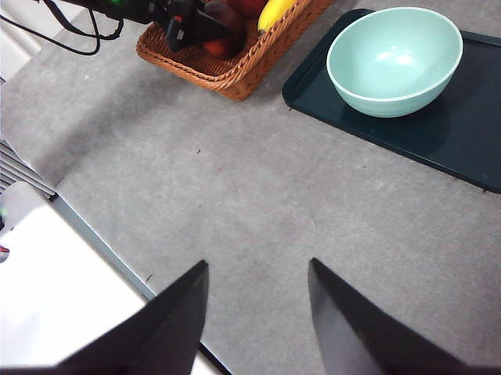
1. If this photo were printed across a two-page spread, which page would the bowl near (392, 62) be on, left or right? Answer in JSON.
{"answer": "right"}
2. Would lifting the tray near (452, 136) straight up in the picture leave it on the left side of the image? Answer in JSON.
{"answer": "no"}
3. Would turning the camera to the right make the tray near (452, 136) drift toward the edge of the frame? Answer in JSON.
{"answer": "no"}
